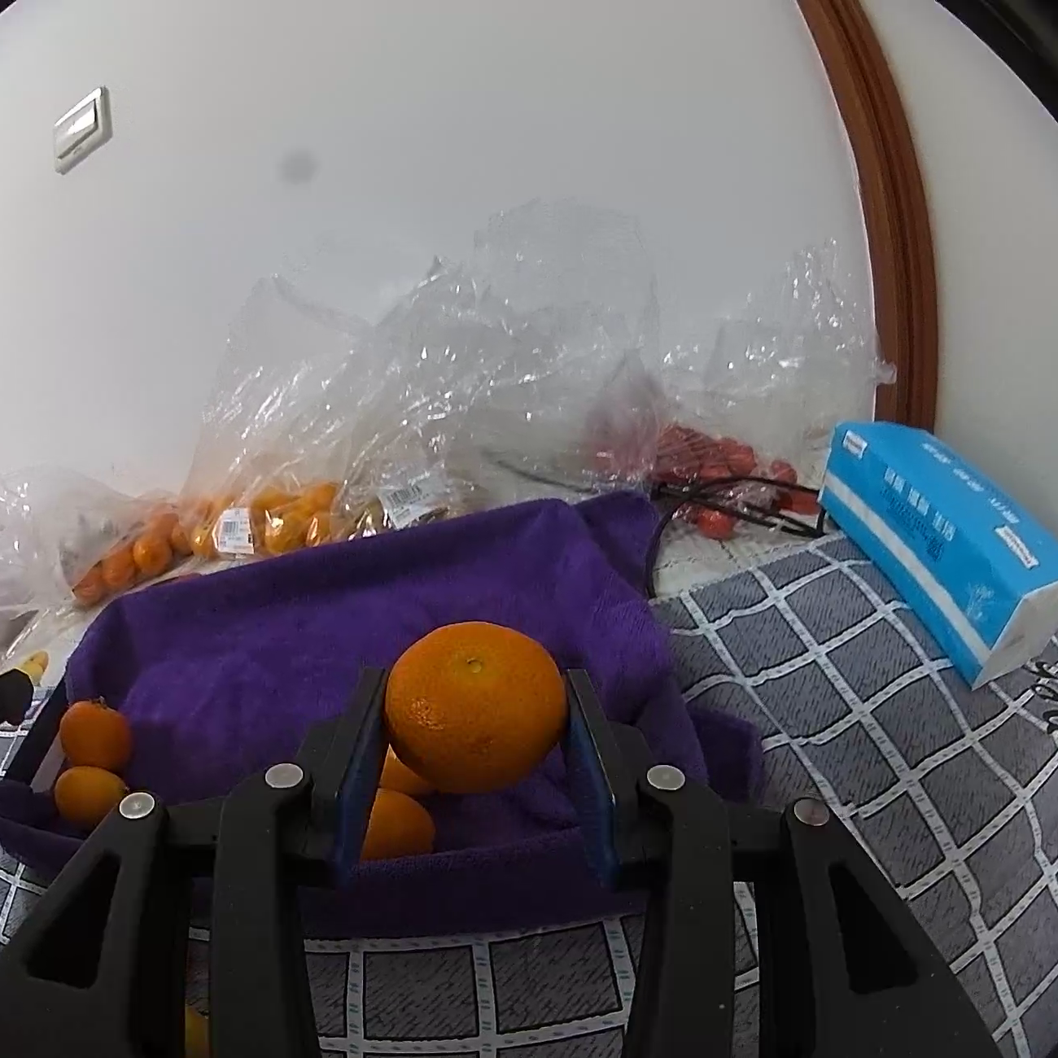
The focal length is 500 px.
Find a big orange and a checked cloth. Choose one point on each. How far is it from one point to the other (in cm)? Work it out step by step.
Big orange: pixel (476, 706), depth ≈ 9.8 cm
Checked cloth: pixel (873, 782), depth ≈ 12.4 cm
Offset across the image ≈ 15.2 cm
Depth offset = 12.4 - 9.8 = 2.6 cm
Total distance = √(offset across the image² + depth offset²) = √(15.2² + 2.6²) = 15.4 cm
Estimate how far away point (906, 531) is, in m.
0.17
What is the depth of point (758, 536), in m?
0.27
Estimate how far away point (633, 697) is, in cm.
16.1
